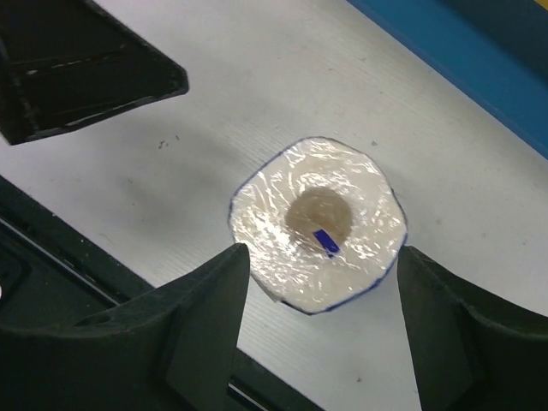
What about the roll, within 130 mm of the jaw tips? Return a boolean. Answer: True
